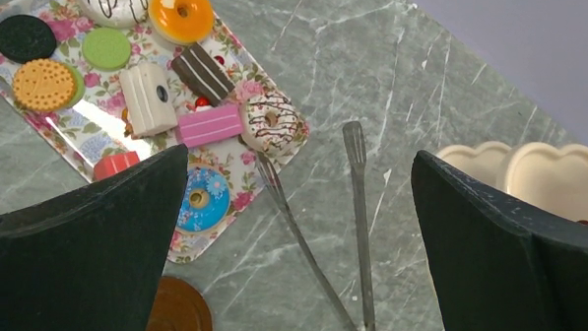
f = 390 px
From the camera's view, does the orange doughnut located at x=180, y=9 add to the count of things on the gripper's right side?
no
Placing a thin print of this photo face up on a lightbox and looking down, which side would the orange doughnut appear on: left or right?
left
